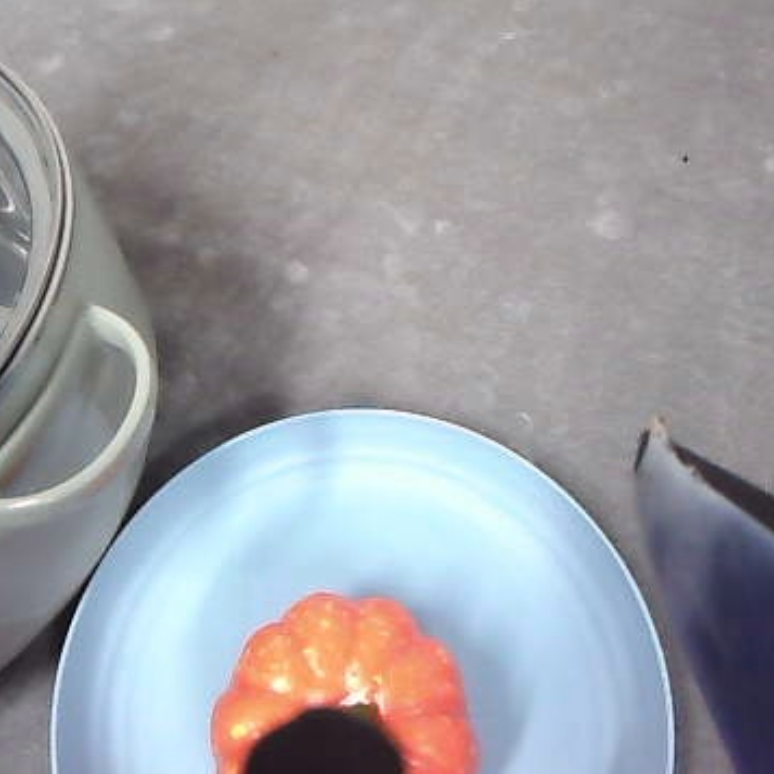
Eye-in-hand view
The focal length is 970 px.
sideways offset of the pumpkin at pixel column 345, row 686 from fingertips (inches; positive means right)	+0.5
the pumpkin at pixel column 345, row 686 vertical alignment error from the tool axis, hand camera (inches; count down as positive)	+5.7
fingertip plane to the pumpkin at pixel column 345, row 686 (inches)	4.2
